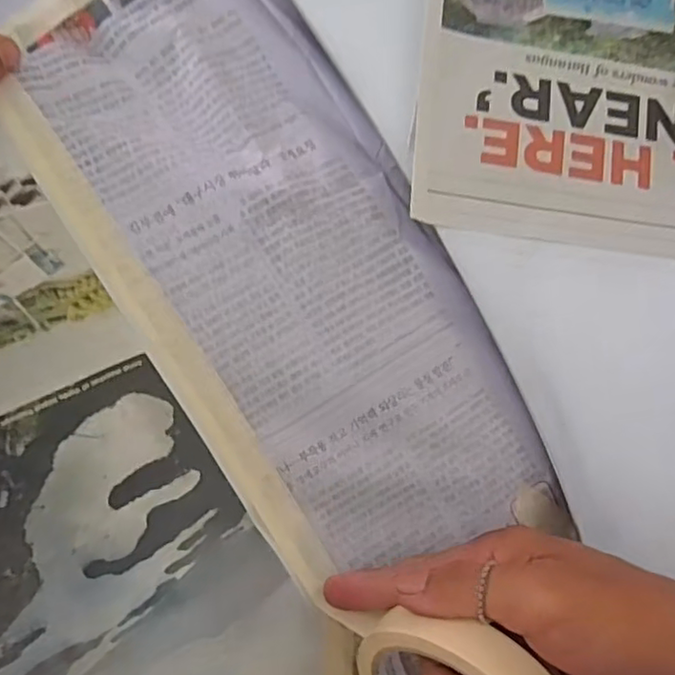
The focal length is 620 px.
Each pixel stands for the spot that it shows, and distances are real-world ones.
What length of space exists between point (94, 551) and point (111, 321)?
0.105m

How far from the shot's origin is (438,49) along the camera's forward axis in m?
0.345

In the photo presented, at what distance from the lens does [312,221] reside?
0.324 m

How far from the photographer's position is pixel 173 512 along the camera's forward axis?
0.271 metres

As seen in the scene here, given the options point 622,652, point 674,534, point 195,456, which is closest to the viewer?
point 622,652

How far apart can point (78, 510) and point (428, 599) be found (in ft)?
0.483

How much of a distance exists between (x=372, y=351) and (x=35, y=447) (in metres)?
0.158

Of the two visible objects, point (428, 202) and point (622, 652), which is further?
point (428, 202)

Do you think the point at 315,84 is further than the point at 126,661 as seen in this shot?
Yes

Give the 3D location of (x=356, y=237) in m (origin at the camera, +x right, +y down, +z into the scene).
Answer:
(0.010, -0.049, 0.328)

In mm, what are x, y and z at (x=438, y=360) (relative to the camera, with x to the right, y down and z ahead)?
(52, 13, 319)

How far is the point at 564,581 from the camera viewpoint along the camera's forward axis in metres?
0.210

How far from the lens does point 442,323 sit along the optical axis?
0.326 m

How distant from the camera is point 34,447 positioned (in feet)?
0.842

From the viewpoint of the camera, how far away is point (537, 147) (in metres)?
0.343

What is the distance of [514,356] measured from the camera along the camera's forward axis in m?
0.317

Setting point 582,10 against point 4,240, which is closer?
point 4,240

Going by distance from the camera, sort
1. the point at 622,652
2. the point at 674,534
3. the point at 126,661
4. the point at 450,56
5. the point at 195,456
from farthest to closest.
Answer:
the point at 450,56
the point at 674,534
the point at 195,456
the point at 126,661
the point at 622,652

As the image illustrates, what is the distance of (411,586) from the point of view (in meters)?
0.239

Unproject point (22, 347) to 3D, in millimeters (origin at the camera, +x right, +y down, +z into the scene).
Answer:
(-137, 6, 275)

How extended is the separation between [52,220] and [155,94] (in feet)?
0.301

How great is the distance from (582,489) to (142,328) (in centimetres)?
23.1

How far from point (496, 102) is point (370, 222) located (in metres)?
0.095
